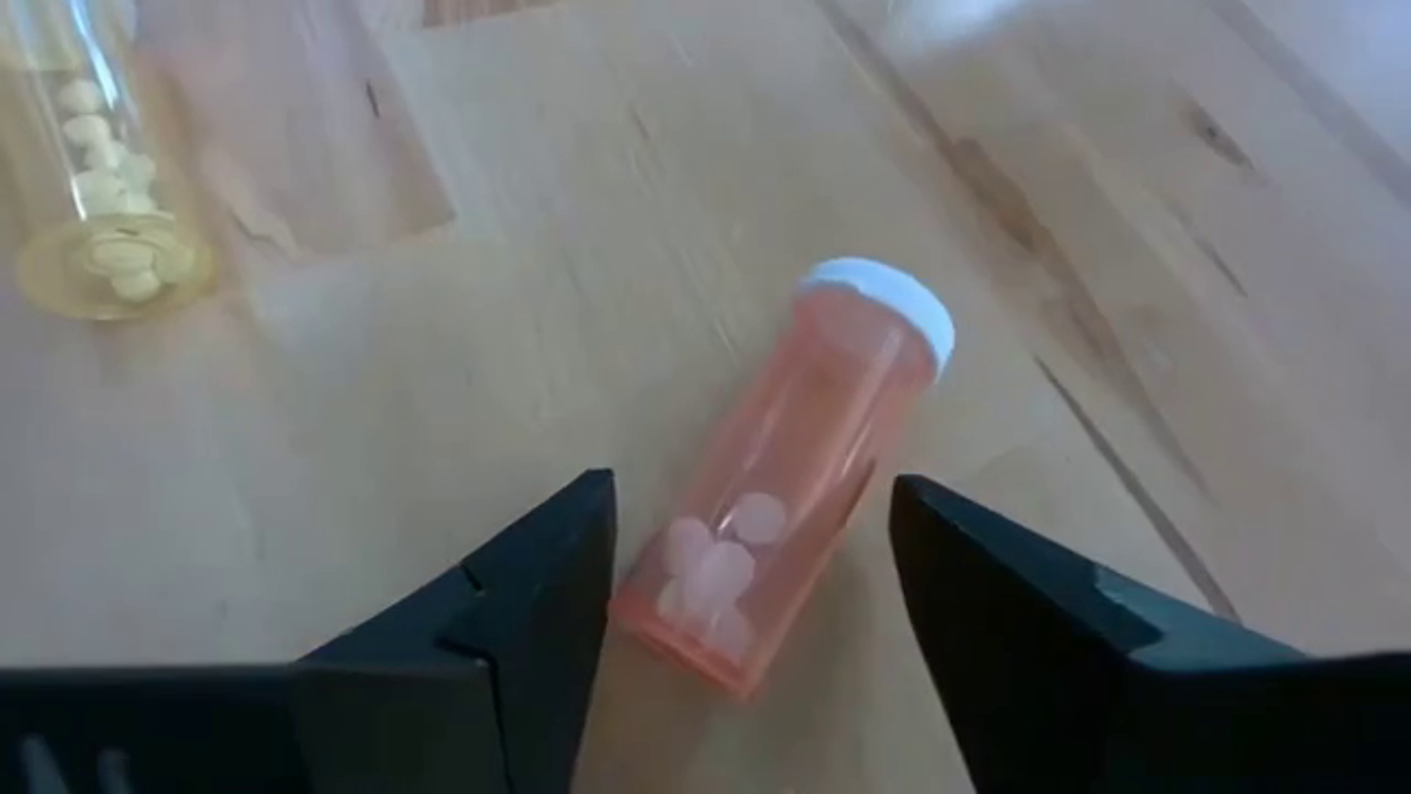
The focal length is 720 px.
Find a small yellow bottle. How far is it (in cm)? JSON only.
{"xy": [115, 261], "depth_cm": 10.5}
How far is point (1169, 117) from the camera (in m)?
0.159
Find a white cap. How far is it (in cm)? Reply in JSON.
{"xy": [889, 285], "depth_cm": 9.8}
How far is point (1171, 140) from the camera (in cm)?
15.6
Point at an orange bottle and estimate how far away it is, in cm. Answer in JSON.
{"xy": [728, 570], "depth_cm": 9.4}
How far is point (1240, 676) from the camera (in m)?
0.049
